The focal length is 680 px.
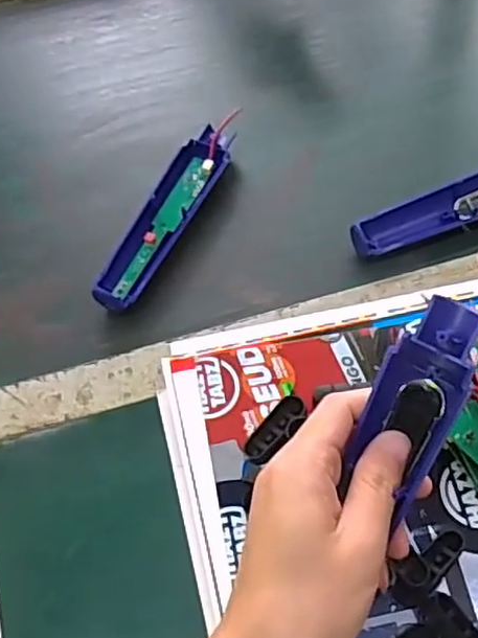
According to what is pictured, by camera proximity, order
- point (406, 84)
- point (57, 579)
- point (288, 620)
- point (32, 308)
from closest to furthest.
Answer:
1. point (288, 620)
2. point (57, 579)
3. point (32, 308)
4. point (406, 84)

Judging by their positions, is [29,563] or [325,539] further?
[29,563]

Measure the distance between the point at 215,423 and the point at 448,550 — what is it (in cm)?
15.2

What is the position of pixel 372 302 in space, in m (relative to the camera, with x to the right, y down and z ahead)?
(0.090, -0.011, 0.452)

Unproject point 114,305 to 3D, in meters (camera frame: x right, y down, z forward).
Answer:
(-0.084, -0.009, 0.468)

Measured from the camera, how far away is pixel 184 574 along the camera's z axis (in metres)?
0.377

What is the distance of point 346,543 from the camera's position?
0.269 metres

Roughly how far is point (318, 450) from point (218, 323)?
0.197 meters

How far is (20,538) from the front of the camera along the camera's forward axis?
0.398 metres

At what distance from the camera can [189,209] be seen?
1.662 ft

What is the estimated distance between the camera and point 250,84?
60.5cm

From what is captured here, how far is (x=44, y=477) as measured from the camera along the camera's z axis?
414 mm

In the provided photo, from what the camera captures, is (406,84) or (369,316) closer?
(369,316)

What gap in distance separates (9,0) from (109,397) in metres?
0.447

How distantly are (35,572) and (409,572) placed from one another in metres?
0.210

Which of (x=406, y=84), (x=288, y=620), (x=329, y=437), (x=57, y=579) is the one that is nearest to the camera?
(x=288, y=620)

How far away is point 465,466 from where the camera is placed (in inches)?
15.05

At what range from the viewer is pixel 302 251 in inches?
19.68

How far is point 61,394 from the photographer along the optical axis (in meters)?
0.445

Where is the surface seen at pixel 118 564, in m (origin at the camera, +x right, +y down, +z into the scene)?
(-0.069, 0.140, 0.384)

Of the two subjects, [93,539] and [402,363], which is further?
[93,539]

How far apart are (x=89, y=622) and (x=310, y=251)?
0.287m

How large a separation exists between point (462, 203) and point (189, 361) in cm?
24.0
